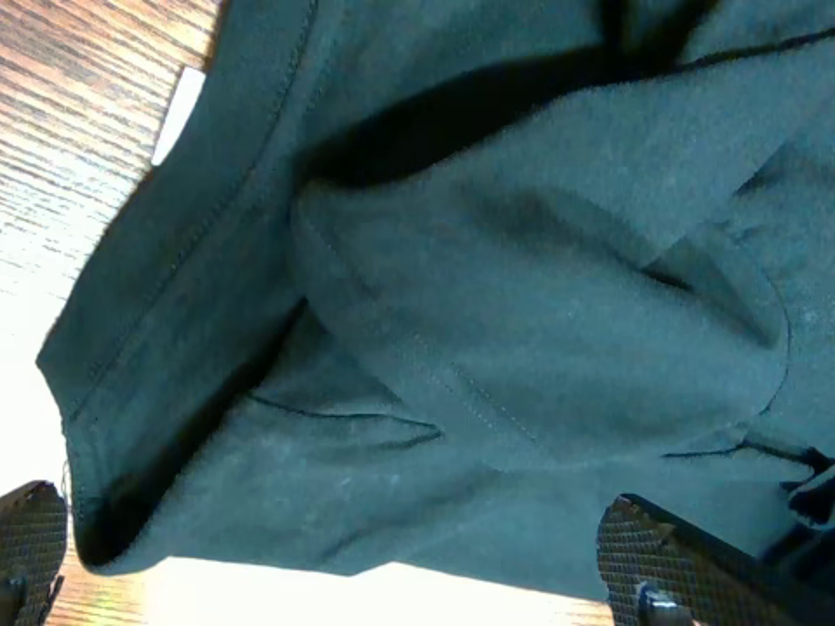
Which border of the image, right or left, is farther from the small white tag located at (188, 87)?
Answer: right
If the photo were rotated 360 degrees, which side would the small white tag located at (188, 87) end up on, right or left?
Answer: left
